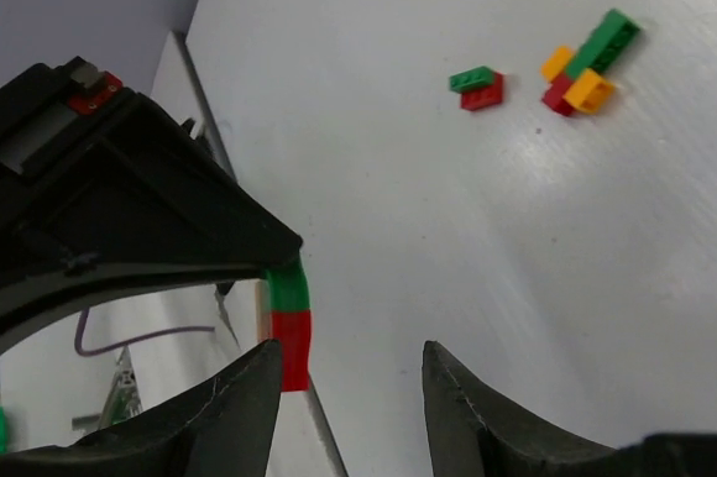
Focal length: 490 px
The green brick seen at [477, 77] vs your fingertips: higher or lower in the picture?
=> Higher.
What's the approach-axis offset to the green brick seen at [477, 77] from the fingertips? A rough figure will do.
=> About 0.18 metres.
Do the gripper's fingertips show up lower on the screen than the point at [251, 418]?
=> No.
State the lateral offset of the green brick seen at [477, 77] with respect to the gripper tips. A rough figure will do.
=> Right 0.06 metres.
